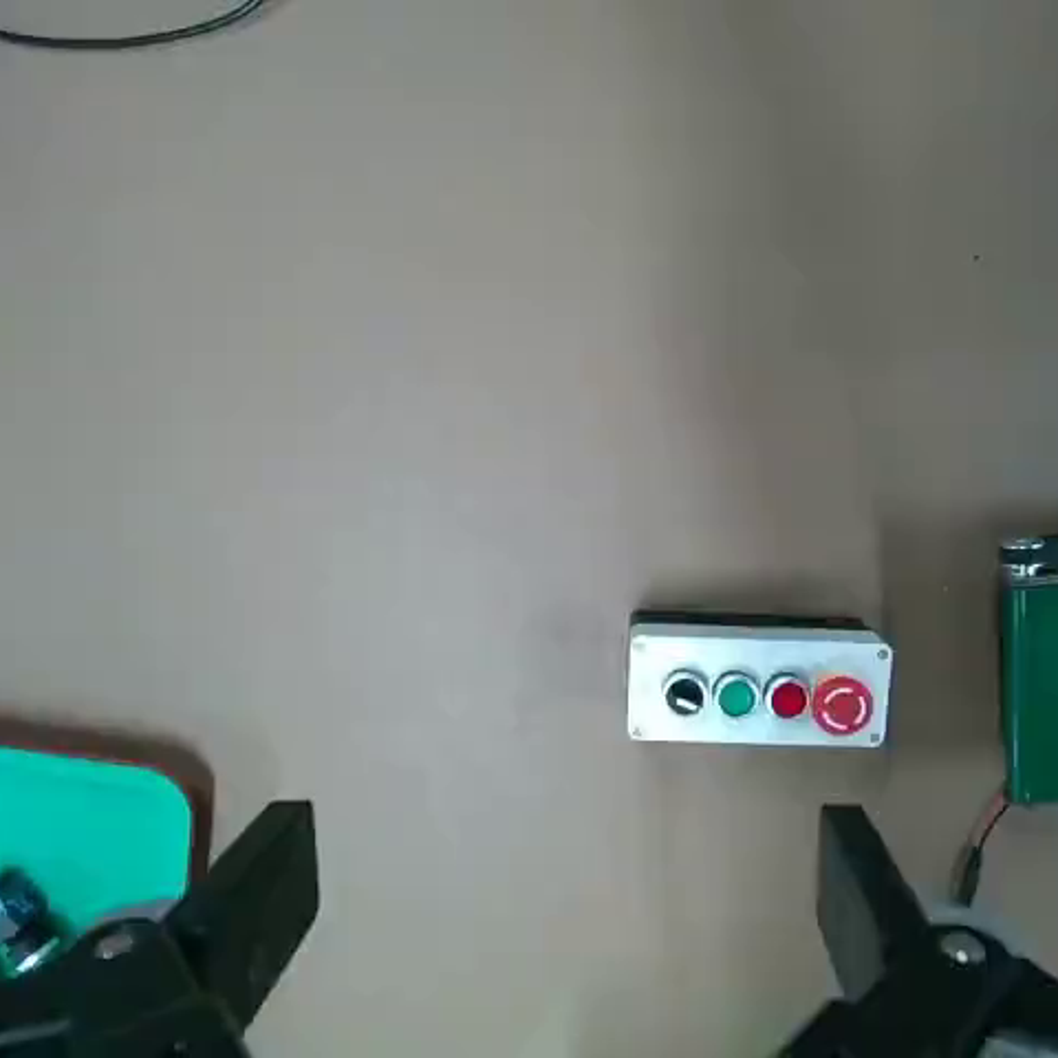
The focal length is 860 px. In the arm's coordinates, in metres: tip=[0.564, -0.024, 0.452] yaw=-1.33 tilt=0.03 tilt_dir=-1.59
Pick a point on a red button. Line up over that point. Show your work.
Red button: at (843, 704)
Where the gripper would land: (599, 526)
Offset right in the image ≈ 0.153 m
Offset up in the image ≈ -0.102 m
Image right, in the arm's axes = (cos(yaw), sin(yaw)) = (cos(-1.33), sin(-1.33)) = (0.238, -0.971)
Image up, in the arm's axes = (-sin(yaw), cos(yaw)) = (0.971, 0.238)
Move = offset right × image right + offset up × image up = 0.153 × (0.238, -0.971) + (-0.102) × (0.971, 0.238) = (-0.063, -0.173) m
Goal = tip + move = (0.564, -0.024) + (-0.063, -0.173) = (0.501, -0.197) m
Length of the move = √((-0.063)² + (-0.173)²) = 0.184 m
Lined up before the move (within 0.02 m)? 0.184 ≥ 0.02, so no
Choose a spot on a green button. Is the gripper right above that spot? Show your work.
Green button: at (735, 688)
Where the gripper would land: (599, 526)
Offset right in the image ≈ 0.087 m
Offset up in the image ≈ -0.095 m
Image right, in the arm's axes = (cos(yaw), sin(yaw)) = (cos(-1.33), sin(-1.33)) = (0.238, -0.971)
Image up, in the arm's axes = (-sin(yaw), cos(yaw)) = (0.971, 0.238)
Move = offset right × image right + offset up × image up = 0.087 × (0.238, -0.971) + (-0.095) × (0.971, 0.238) = (-0.072, -0.107) m
Goal = tip + move = (0.564, -0.024) + (-0.072, -0.107) = (0.492, -0.131) m
Length of the move = √((-0.072)² + (-0.107)²) = 0.129 m
Lined up (within 0.02 m)? 0.129 ≥ 0.02, so no
